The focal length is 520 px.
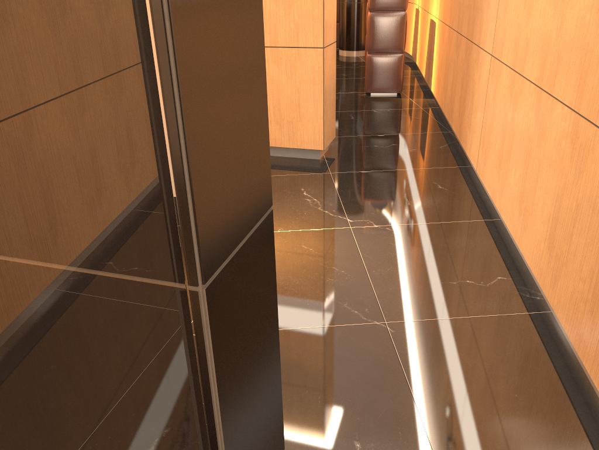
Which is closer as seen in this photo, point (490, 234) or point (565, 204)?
point (565, 204)

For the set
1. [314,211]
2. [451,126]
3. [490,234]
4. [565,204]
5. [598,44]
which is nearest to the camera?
[598,44]

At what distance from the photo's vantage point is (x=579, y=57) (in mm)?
2097

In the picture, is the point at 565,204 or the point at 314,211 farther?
the point at 314,211

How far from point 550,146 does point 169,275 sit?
81.8 inches

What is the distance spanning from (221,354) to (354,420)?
962 millimetres

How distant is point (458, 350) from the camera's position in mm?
2229

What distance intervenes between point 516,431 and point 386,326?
2.34 feet

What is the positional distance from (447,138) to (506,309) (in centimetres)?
282

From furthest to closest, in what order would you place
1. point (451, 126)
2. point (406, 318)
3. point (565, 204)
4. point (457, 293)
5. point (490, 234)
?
point (451, 126) > point (490, 234) > point (457, 293) > point (406, 318) > point (565, 204)

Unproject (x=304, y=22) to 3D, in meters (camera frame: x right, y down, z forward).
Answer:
(0.04, -1.56, 4.00)

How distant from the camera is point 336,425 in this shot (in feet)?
6.15

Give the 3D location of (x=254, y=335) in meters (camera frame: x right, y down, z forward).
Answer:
(-0.11, 0.28, 1.31)

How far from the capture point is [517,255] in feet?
9.64

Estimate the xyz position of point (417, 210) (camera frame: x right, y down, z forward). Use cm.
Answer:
(80, -10, 352)

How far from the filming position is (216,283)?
1050 mm

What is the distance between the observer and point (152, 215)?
2.67ft

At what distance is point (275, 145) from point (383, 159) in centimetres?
95

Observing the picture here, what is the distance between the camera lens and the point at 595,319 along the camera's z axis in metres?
1.89

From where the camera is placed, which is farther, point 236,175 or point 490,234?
point 490,234

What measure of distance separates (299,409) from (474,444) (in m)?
0.63

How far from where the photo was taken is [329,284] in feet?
8.91

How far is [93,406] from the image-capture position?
64 cm
